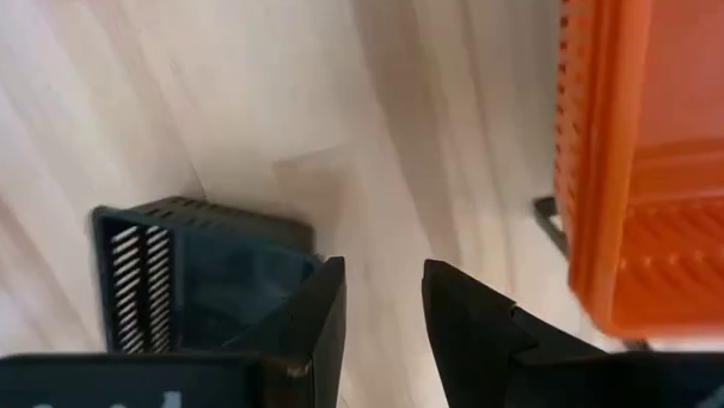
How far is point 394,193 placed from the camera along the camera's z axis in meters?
0.22

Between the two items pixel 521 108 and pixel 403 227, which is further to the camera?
pixel 403 227

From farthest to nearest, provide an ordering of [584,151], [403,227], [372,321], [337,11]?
[372,321] → [403,227] → [337,11] → [584,151]

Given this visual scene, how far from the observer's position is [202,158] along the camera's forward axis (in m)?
0.22

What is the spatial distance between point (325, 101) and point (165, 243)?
129 millimetres

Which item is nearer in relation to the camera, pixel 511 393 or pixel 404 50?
pixel 511 393

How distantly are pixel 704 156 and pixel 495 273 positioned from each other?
0.12m

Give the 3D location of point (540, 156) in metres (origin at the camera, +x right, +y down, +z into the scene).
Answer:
(0.095, -0.025, 0.208)

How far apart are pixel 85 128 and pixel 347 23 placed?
16.3cm

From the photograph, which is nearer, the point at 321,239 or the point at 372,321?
the point at 321,239

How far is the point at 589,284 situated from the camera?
0.382 feet

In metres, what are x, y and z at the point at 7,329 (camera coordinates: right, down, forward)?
(-0.272, 0.096, 0.288)

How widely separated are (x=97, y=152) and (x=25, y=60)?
2.28 inches

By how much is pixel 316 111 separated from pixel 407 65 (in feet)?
0.17

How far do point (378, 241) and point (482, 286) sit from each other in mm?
150

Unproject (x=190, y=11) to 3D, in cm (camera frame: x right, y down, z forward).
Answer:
(-8.6, -9.6, 19.1)

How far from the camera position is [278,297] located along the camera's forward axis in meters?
0.26

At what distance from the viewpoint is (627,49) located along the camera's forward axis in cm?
8.7

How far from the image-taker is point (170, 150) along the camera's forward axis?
0.22 meters

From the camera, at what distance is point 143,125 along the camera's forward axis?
0.710 feet

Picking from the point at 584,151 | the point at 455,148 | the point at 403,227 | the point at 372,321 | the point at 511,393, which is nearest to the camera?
the point at 511,393

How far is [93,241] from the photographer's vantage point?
181mm

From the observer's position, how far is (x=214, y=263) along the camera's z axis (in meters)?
0.25
